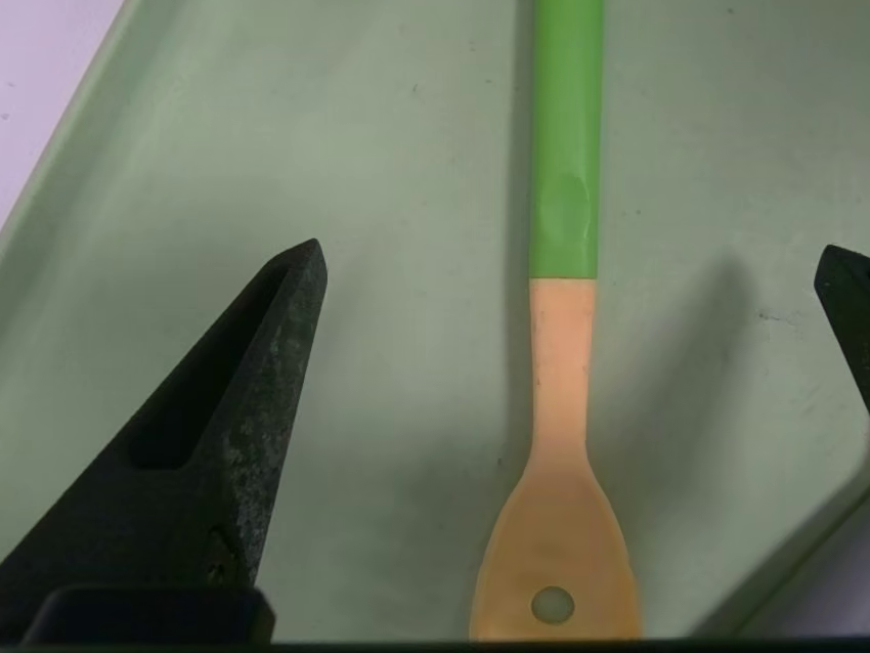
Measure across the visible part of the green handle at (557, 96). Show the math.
Actual size ≈ 1.4 cm
Edges: (534, 96), (599, 97)
Apparent size = sqrt((599 - 534)^2 + (97 - 96)^2) = 65 px
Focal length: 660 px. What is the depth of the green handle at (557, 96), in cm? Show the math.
Distance from the camera = focal length * actual size / apparent size = 660 * 1.4 / 65 = 14.2 cm
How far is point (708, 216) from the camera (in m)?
0.149
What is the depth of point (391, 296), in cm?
15.2
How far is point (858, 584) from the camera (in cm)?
13.5
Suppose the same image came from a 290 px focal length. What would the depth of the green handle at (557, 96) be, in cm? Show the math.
Distance from the camera = focal length * actual size / apparent size = 290 * 1.4 / 65 = 6.2 cm
